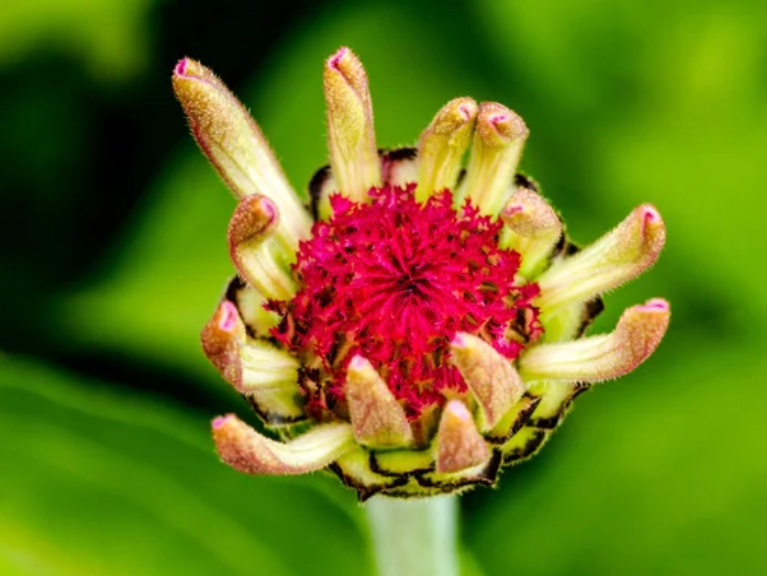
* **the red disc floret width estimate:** 1.3 centimeters.
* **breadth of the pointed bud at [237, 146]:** 0.3 centimeters.
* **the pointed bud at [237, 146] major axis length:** 1.0 centimeters.
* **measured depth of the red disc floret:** 9.1 centimeters.
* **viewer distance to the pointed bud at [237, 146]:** 9.2 centimeters.
